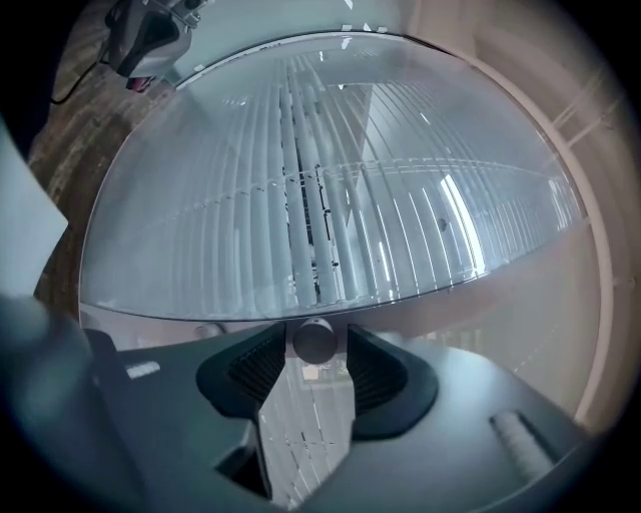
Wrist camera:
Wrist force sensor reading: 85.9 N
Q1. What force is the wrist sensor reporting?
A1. The wrist force sensor reports 85.9 N.

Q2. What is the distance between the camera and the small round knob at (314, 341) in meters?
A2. 0.092 m.

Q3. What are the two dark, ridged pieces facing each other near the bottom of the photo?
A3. They are the fingers of the gripper.

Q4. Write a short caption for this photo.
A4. Gripper reaching for a round knob

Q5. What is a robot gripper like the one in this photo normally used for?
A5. Grasping and holding objects

